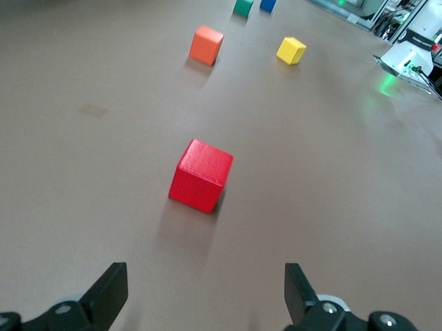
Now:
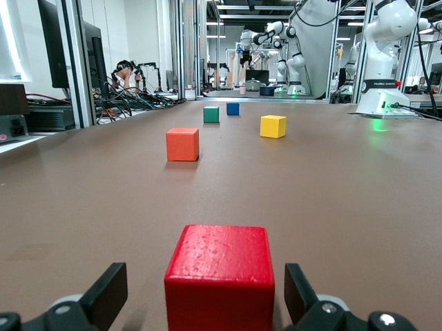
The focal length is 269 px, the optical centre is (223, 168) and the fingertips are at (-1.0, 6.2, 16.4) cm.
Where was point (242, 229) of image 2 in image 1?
[221, 153]
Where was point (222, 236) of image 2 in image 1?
[209, 153]
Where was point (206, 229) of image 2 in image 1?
[202, 145]
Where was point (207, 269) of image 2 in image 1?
[197, 167]
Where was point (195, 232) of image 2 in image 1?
[196, 145]
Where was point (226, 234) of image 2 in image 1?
[211, 152]
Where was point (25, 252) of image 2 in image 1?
[89, 109]
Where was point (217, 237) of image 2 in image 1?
[206, 152]
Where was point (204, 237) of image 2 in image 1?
[199, 149]
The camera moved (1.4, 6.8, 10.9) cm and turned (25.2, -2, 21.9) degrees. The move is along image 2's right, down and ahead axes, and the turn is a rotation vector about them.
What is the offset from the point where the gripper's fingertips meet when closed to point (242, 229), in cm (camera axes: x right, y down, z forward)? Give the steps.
Match in image 1: (221, 153)
Lens distortion: small
With the camera's turn undone = (221, 153) rotated by (-25.2, 2, -21.9) degrees = (249, 274)
Disparity in y = 274 − 229 = 45 px
Pixels from centre = 274 − 168 = 106 px
Depth = (focal length × move down − pixels from centre × move ahead) ÷ disparity = (269 × 6.8 − 106 × 10.9) ÷ 45 = (1829.2 − 1155.4) ÷ 45 = 673.8 ÷ 45 = 15.0 cm
Right of the camera = (x − centre x) × depth ÷ focal length = (242 − 223) × 15.0 ÷ 269 = 1.1 cm
Down from the camera = (y − centre y) × depth ÷ focal length = (229 − 168) × 15.0 ÷ 269 = 3.4 cm
From the fingertips = (right, down, depth) − fingertips = (1.1, 3.4, 15.0) − (-1.0, 6.2, 16.4) = (2.1, -2.8, -1.4) cm
Would closing now pinch that exact spot? no
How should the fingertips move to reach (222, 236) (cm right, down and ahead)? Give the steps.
Match in image 1: (209, 153)
Lens distortion: small
With the camera's turn undone = (209, 153) rotated by (-25.2, 2, -21.9) degrees = (237, 279)
Disparity in y = 279 − 236 = 43 px
Pixels from centre = 279 − 168 = 111 px
Depth = (focal length × move down − pixels from centre × move ahead) ÷ disparity = (269 × 6.8 − 111 × 10.9) ÷ 43 = (1829.2 − 1209.9) ÷ 43 = 619.3 ÷ 43 = 14.4 cm
Right of the camera = (x − centre x) × depth ÷ focal length = (222 − 223) × 14.4 ÷ 269 = -0.1 cm
Down from the camera = (y − centre y) × depth ÷ focal length = (236 − 168) × 14.4 ÷ 269 = 3.6 cm
From the fingertips = (right, down, depth) − fingertips = (-0.1, 3.6, 14.4) − (-1.0, 6.2, 16.4) = (0.9, -2.6, -2.0) cm
Would closing now pinch that exact spot? no
